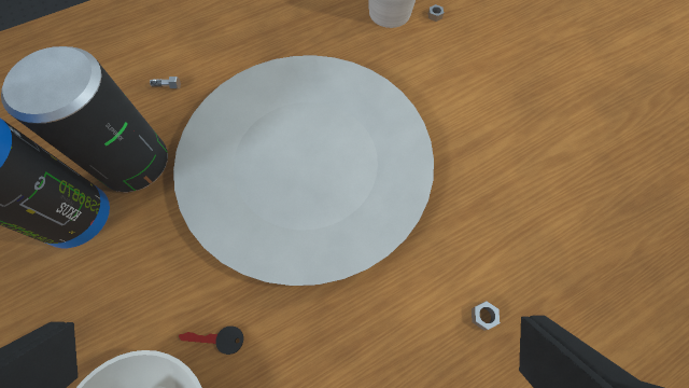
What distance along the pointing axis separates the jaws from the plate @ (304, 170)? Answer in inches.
11.0 inches.

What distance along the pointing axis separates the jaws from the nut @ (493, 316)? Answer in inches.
8.3 inches.

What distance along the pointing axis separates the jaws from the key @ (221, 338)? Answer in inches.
8.2 inches.

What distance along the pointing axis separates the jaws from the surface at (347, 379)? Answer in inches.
7.7 inches.

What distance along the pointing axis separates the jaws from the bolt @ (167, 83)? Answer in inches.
12.8 inches.

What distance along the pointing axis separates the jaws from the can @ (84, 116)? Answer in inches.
7.1 inches.

